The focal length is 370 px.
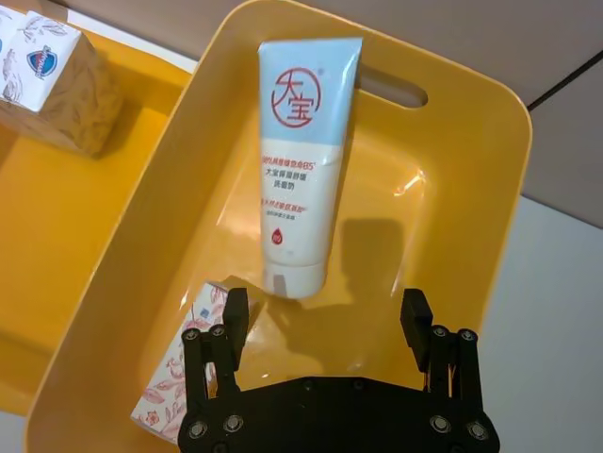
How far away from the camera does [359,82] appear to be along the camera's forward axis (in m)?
0.280

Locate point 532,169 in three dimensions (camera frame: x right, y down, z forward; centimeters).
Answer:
(18.4, -4.6, 29.3)

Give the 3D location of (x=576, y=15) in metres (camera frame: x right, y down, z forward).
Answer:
(0.125, -0.096, 0.168)

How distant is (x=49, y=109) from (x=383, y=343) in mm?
301

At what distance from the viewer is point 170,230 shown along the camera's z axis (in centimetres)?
26.6

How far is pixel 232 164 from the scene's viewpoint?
322 mm

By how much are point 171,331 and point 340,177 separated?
194 millimetres

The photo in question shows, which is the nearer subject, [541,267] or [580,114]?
[580,114]

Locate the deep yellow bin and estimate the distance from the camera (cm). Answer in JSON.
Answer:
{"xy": [476, 198], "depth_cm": 25.8}

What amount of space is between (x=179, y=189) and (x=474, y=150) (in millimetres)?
213

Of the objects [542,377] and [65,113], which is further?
[542,377]

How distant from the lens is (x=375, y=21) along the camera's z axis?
21.9cm

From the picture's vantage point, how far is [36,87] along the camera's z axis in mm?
223

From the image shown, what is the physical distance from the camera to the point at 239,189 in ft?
1.062

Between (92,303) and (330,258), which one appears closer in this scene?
(92,303)

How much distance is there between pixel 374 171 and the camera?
1.090ft

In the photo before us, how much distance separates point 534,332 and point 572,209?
0.379 ft

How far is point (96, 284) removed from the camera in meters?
0.199
